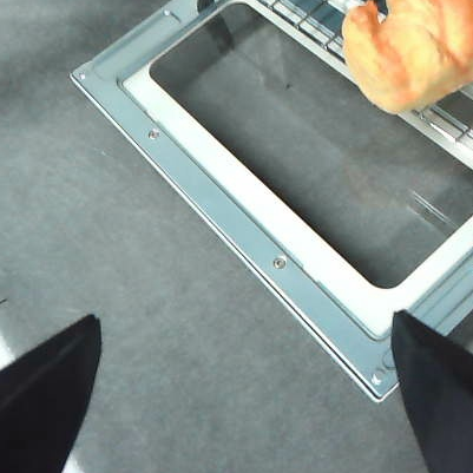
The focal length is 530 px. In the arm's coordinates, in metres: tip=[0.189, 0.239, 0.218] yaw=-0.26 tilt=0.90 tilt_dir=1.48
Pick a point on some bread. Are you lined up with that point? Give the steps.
Bread: at (460, 20)
Spot straight below the gripper: (318, 430)
Offset right in the picture ≈ 0.084 m
Offset up in the picture ≈ 0.158 m
Picture right, in the arm's axes = (cos(yaw), sin(yaw)) = (cos(-0.26), sin(-0.26)) = (0.966, -0.257)
Picture up, in the arm's axes = (-sin(yaw), cos(yaw)) = (0.257, 0.966)
Move = offset right × picture right + offset up × picture up = 0.084 × (0.966, -0.257) + 0.158 × (0.257, 0.966) = (0.122, 0.131) m
Goal = tip + move = (0.189, 0.239) + (0.122, 0.131) = (0.311, 0.370) m
Distance to move = √(0.122² + 0.131²) = 0.179 m
Lined up (within 0.02 m)? 0.179 ≥ 0.02, so no
